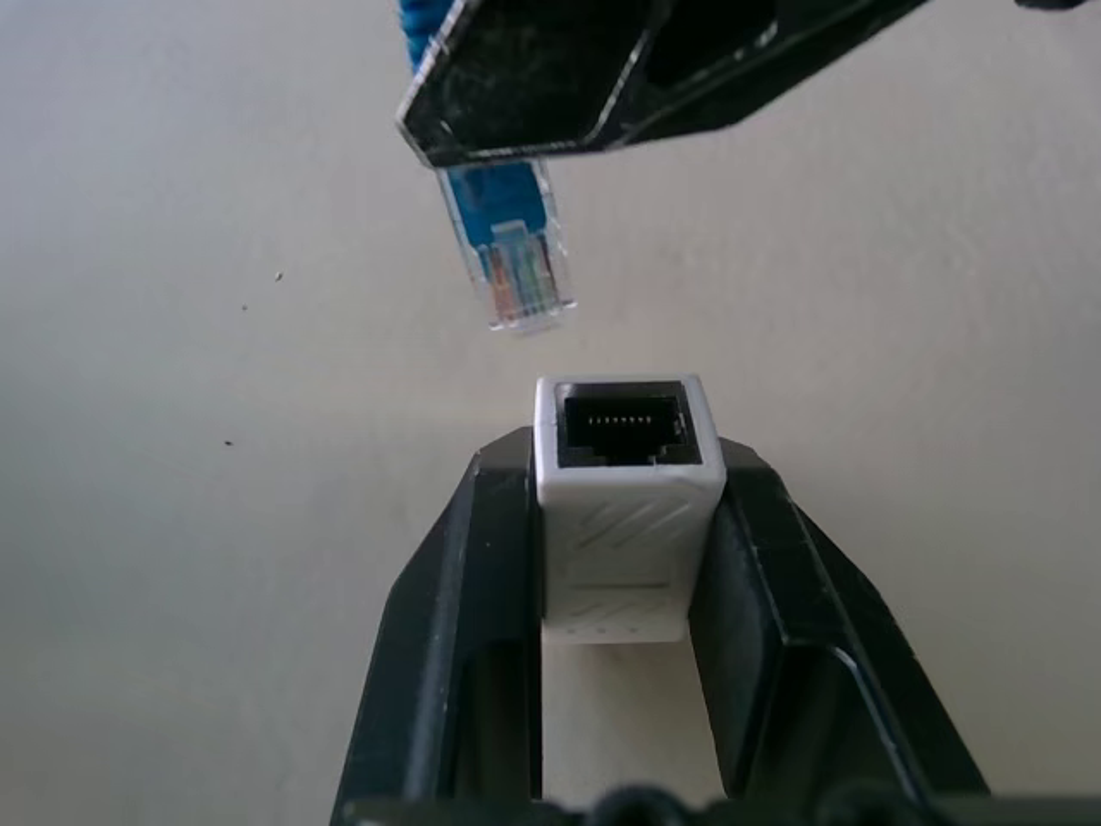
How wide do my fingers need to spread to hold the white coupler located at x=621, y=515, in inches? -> ~0.7 in
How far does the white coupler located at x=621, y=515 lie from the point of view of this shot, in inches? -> ~3.0 in
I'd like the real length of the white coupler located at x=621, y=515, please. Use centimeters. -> ~3.5 cm
